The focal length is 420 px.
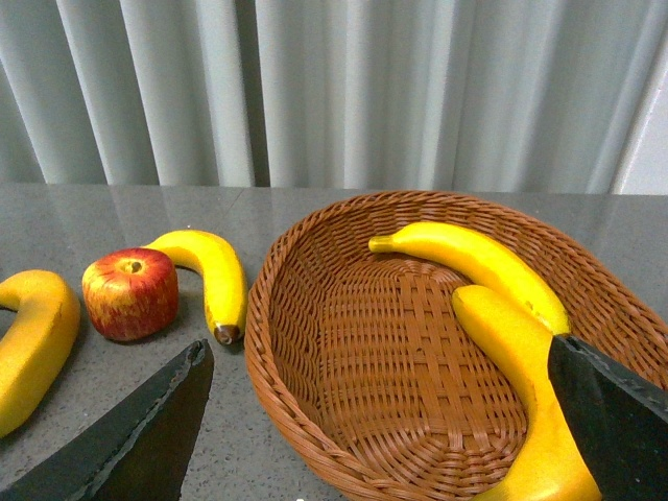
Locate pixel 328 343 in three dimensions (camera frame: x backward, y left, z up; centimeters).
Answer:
(-31.5, 0.5, -6.7)

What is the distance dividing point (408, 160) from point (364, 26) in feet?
0.67

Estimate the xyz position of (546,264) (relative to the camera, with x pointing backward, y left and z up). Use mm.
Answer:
(-355, -181, -8)

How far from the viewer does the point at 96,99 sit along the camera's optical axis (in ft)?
1.94

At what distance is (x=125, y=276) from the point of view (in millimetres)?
317

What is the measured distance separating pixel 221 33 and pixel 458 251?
417 millimetres

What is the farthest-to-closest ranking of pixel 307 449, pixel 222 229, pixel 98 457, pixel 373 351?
pixel 222 229 → pixel 373 351 → pixel 307 449 → pixel 98 457

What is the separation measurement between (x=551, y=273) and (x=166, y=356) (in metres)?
0.32

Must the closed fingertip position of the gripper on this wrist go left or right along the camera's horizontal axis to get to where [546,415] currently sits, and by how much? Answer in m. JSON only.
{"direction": "right", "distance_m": 0.105}

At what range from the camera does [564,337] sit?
9.7 centimetres

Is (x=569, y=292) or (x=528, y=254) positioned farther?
(x=528, y=254)

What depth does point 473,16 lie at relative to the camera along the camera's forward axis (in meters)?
0.53

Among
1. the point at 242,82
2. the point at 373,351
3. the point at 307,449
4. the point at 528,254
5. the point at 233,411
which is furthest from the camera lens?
the point at 242,82

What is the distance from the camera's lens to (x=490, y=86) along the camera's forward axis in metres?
0.58

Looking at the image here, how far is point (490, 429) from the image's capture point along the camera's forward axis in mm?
249

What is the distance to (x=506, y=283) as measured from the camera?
333mm

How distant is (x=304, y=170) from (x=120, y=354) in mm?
417

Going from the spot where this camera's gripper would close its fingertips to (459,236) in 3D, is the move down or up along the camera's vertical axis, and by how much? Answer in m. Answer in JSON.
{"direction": "up", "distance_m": 0.040}

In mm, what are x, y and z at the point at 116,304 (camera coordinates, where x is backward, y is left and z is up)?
(-311, 164, -37)

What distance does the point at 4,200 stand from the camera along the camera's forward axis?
59.2cm

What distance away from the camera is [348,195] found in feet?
2.01

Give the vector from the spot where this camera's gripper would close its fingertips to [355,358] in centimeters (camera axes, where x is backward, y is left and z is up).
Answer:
(-20.2, -0.7, -5.2)

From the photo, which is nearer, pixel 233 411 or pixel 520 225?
pixel 233 411

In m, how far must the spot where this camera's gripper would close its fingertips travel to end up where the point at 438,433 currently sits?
0.18

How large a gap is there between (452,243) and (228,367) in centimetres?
22.5

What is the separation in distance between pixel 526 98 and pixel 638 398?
60.1 cm

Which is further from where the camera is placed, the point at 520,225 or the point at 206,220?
the point at 206,220
